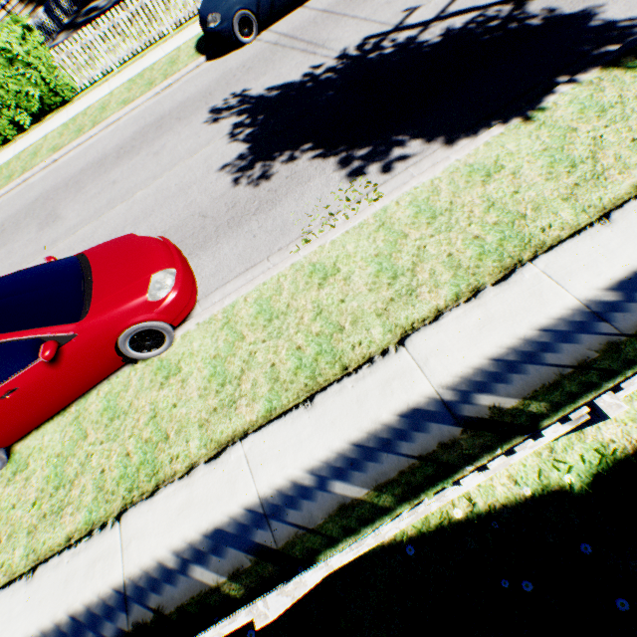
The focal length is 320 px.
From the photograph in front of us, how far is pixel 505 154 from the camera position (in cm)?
449

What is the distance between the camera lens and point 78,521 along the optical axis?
401 cm

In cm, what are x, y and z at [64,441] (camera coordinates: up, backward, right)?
(-179, -465, -371)

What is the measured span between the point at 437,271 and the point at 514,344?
4.03 feet

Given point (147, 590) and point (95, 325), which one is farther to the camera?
point (95, 325)

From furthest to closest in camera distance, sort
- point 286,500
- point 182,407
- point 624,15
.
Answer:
point 624,15 → point 182,407 → point 286,500

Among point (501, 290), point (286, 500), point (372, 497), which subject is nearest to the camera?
point (372, 497)

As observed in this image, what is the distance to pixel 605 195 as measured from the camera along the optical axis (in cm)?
377

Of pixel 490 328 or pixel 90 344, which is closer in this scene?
pixel 490 328

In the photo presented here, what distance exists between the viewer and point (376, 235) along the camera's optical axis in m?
4.56

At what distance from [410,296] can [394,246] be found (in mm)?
827

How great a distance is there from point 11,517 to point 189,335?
132 inches

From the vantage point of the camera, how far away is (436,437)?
3.20 meters

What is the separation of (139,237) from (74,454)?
3.28m

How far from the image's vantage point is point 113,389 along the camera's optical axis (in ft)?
15.7

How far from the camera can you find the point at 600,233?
11.8 ft

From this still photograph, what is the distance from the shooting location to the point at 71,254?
23.3ft

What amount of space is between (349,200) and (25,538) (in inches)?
256

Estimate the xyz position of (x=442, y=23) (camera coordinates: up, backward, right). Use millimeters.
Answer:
(6138, -6625, 2578)

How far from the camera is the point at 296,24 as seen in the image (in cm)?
885

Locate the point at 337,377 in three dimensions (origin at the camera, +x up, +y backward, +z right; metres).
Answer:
(-0.71, -3.80, 0.23)

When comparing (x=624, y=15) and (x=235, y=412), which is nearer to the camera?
(x=235, y=412)

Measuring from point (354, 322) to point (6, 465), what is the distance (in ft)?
18.3
